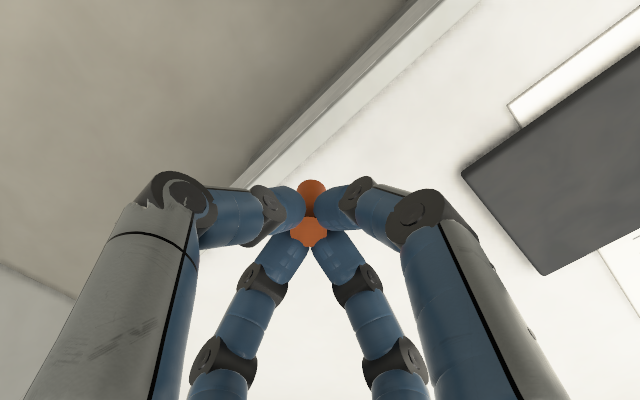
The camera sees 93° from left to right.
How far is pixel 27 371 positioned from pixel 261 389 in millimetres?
1389

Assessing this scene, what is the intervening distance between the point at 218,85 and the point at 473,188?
92.3 centimetres

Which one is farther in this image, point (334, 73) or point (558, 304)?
point (334, 73)

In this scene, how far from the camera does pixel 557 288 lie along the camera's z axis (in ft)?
1.190

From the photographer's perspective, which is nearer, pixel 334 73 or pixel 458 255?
pixel 458 255

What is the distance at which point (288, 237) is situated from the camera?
13.2cm

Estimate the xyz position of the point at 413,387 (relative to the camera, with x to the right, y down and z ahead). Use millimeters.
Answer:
(31, 62, 100)

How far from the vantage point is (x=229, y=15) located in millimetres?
882

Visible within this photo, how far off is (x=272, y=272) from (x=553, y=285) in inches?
15.11

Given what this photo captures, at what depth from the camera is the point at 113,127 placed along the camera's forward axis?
1.054 metres

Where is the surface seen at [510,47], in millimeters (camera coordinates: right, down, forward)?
(143, -114, 227)

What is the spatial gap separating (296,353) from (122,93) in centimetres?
100.8

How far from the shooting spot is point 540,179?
267mm

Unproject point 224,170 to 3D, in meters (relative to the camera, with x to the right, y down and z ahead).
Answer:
(-0.359, -0.111, 1.142)

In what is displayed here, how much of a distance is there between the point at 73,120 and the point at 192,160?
403mm

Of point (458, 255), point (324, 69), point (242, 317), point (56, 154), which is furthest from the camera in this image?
point (56, 154)

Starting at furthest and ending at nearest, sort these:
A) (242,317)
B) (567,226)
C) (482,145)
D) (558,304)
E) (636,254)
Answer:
(558,304) → (636,254) → (567,226) → (482,145) → (242,317)

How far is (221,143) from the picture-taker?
3.563 ft

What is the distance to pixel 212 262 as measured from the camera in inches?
13.34

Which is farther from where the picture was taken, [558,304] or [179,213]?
[558,304]

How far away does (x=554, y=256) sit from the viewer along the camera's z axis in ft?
1.030

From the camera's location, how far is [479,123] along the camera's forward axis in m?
0.257

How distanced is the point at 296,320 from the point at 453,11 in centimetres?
36.0
